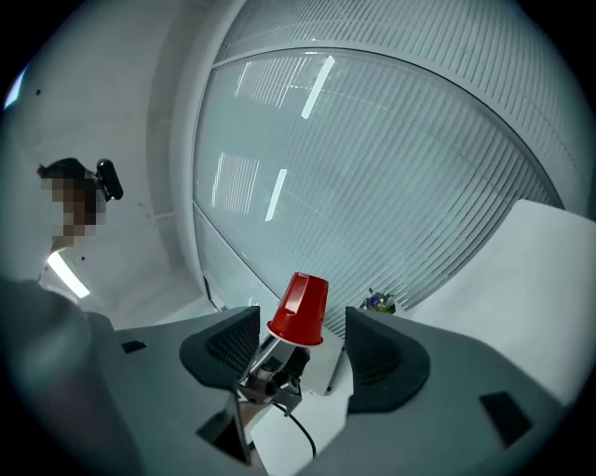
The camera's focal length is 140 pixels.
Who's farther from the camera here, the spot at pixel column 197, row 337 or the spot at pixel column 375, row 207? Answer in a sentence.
For the spot at pixel column 197, row 337 versus the spot at pixel column 375, row 207, the deeper object is the spot at pixel column 375, row 207.
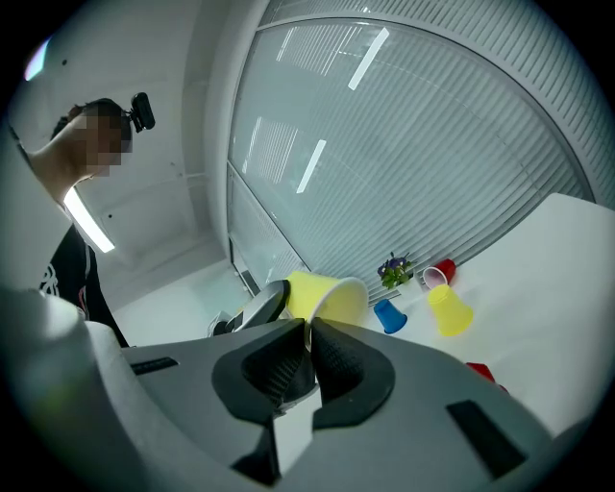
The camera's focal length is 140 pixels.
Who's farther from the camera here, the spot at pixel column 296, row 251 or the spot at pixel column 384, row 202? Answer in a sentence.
For the spot at pixel column 296, row 251 versus the spot at pixel column 384, row 202, the deeper object is the spot at pixel column 296, row 251.
